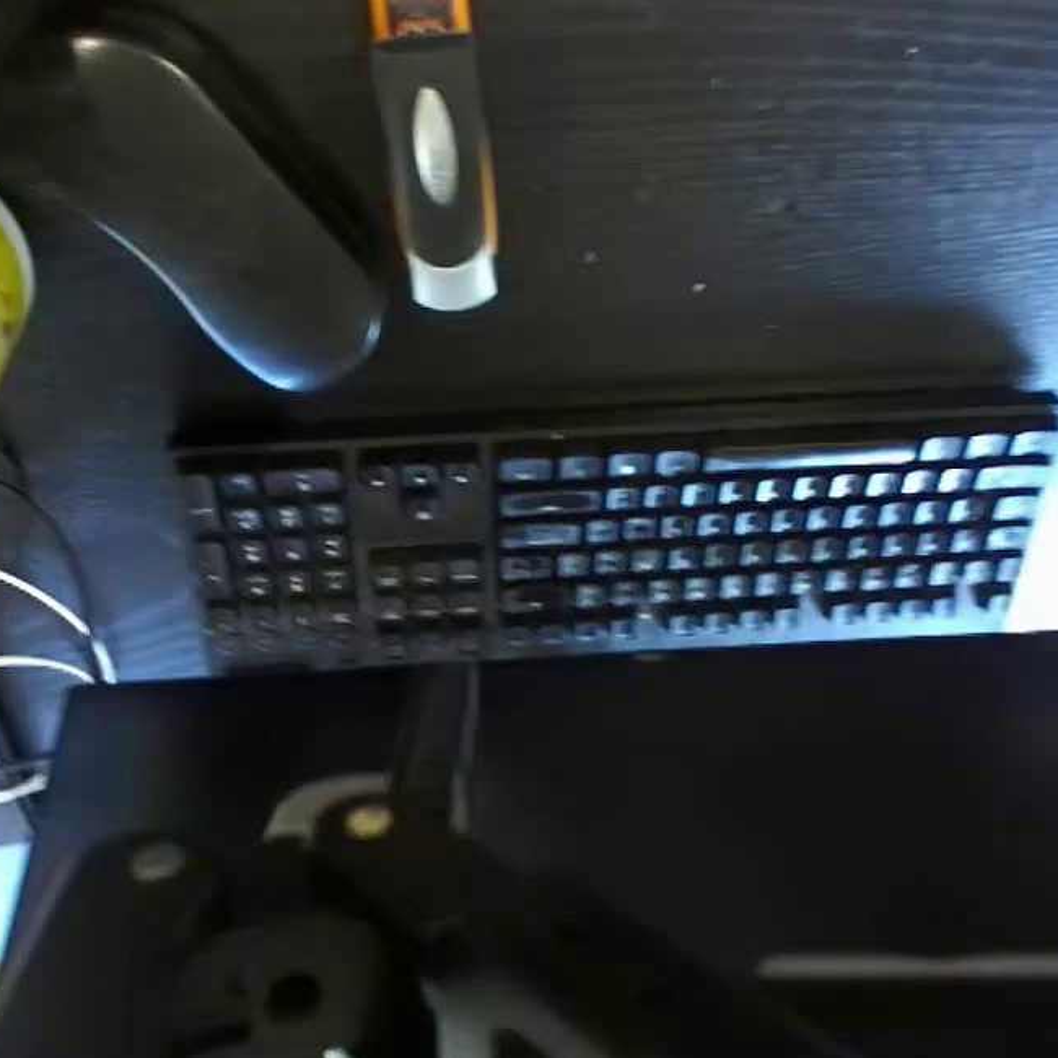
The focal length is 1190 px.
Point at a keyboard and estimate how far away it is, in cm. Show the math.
Pixel: (775, 523)
Endpoints: (194, 553), (1038, 508)
Apparent span = √((1038 − 194)² + (553 − 508)²) = 845 px
Physical span ≈ 42.3 cm
Depth = focal length × physical span ÷ apparent span = 1190 × 42.3 ÷ 845 = 59.6 cm
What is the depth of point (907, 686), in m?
0.58
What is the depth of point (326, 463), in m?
0.54
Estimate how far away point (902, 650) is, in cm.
59.8
